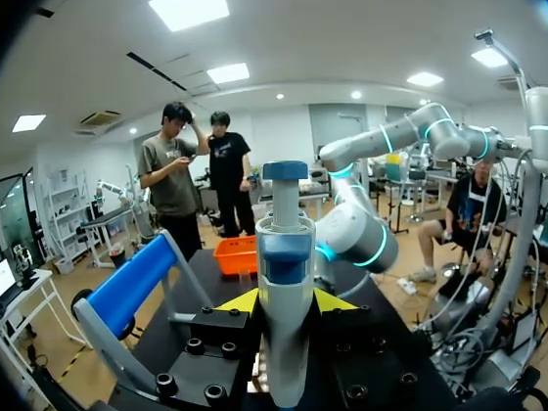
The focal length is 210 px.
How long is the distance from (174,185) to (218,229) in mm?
1058

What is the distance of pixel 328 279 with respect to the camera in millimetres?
328

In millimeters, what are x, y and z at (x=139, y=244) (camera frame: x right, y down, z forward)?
(-1945, 534, 2507)

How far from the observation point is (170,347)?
1.253 ft

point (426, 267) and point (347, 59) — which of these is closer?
point (426, 267)

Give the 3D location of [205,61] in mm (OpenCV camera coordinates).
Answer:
(-937, -1945, 2197)

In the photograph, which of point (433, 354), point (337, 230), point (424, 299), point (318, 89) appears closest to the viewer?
point (337, 230)

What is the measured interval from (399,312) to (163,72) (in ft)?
12.278

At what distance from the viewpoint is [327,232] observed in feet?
1.209

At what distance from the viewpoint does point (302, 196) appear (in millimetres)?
1997

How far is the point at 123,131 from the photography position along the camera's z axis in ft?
13.015

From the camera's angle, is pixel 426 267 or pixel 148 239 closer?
pixel 426 267

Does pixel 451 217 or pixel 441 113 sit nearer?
pixel 441 113

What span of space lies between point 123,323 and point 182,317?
307 millimetres

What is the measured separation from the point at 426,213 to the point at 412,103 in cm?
360.1

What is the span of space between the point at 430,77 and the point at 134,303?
4.656 m

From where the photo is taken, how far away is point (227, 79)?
115.66 inches

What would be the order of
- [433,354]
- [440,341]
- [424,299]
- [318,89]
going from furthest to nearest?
[318,89] → [424,299] → [440,341] → [433,354]

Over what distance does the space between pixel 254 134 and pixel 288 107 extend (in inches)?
45.50

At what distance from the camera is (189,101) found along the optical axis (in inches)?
136.40

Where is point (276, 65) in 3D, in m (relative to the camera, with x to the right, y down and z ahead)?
(0.009, -2.203, 2.722)

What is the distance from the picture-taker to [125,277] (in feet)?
0.862

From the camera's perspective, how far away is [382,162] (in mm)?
4890
